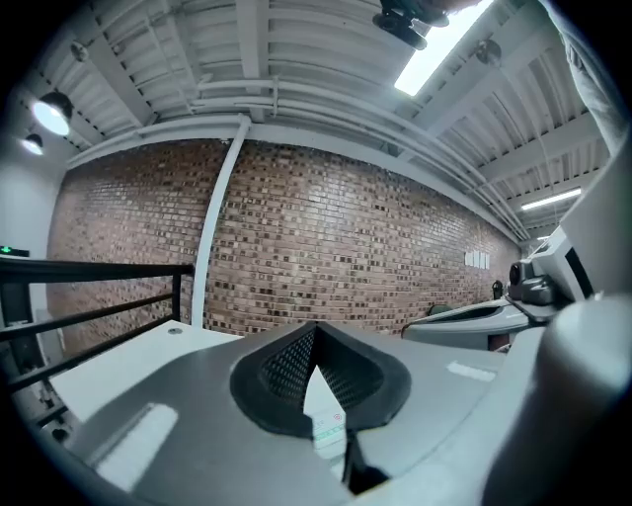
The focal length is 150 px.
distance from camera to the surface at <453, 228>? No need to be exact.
Depth: 6 ft.
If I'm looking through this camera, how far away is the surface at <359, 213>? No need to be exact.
The surface at <359, 213> sits about 5 ft away.
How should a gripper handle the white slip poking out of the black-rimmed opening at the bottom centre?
Pinch it gently by its exposed part and pull it slowly so it doesn't tear or crease.
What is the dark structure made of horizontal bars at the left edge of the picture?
A metal railing
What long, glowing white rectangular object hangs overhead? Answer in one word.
Light
